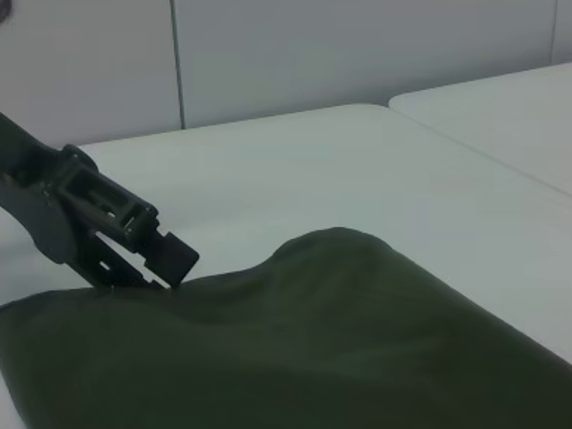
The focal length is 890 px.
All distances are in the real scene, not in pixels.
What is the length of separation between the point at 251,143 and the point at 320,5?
149 mm

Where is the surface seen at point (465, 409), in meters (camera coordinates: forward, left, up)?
(0.387, -0.077, -0.084)

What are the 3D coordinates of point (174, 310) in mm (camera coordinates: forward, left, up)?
(471, 59, -51)

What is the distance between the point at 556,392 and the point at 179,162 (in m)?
0.391

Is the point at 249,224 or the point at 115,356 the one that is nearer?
the point at 115,356

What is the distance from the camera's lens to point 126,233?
0.449 m

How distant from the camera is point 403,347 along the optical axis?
0.435 m

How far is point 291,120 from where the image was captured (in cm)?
79.8

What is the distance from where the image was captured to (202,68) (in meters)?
0.778

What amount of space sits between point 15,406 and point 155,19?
0.418 meters

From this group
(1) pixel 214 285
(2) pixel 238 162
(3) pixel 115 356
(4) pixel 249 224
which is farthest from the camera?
(2) pixel 238 162

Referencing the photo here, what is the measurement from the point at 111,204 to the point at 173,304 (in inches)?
2.53

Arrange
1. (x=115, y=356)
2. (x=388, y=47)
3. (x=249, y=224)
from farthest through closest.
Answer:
(x=388, y=47) > (x=249, y=224) > (x=115, y=356)

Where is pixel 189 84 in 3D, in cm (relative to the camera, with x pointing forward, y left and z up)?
(77.8, 8.4, 11.2)

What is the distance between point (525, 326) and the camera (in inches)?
17.87

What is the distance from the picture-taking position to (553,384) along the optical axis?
1.321 ft

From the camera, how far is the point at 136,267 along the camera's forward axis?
0.539 metres

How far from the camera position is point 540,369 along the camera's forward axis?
41.4cm

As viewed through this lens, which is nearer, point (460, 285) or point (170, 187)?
point (460, 285)

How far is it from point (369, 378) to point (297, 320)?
6.4cm

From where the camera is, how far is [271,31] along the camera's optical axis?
31.13 inches

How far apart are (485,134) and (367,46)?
0.528ft
